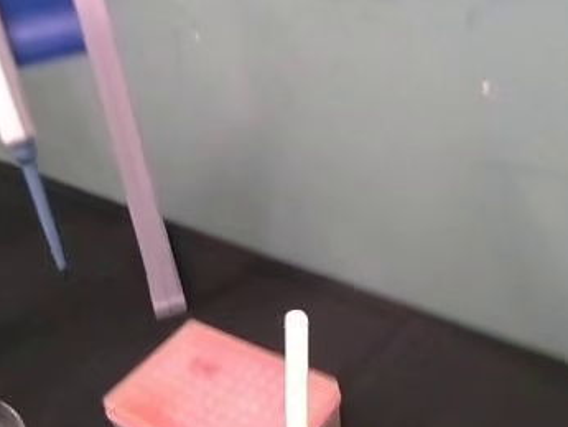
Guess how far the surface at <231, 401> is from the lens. 36.6 cm
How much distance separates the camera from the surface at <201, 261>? 58.1 cm
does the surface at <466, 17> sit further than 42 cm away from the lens Yes
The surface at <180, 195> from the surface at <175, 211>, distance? 4.6 cm
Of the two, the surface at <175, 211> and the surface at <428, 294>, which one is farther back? The surface at <175, 211>
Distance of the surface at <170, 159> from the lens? 106.1 cm
